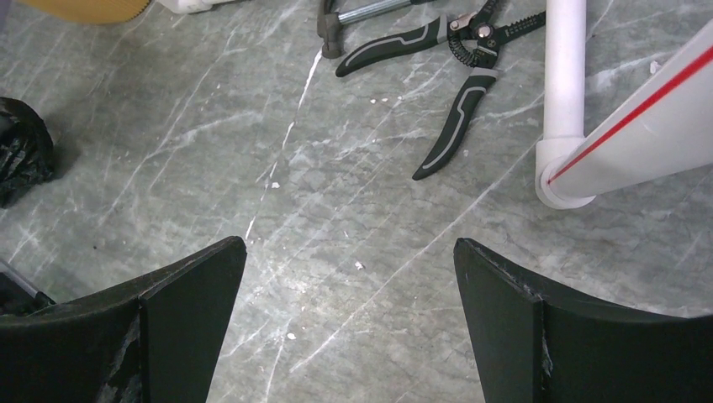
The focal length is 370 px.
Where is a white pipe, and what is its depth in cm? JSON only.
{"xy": [649, 143], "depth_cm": 8.7}
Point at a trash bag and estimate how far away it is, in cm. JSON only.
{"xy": [25, 140], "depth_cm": 41.7}
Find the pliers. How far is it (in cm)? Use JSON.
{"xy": [471, 27], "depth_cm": 29.0}
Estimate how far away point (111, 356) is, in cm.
7.2
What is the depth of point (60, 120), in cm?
46.3
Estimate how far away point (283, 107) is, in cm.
35.3
